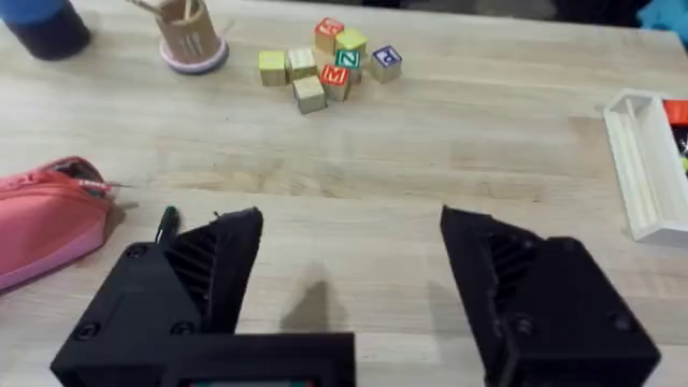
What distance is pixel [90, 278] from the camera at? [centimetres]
Somewhere near 37.2 centimeters.
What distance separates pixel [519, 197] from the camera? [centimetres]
Somewhere near 44.4 centimeters.
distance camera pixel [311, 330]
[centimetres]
Roughly 36.5 centimeters.
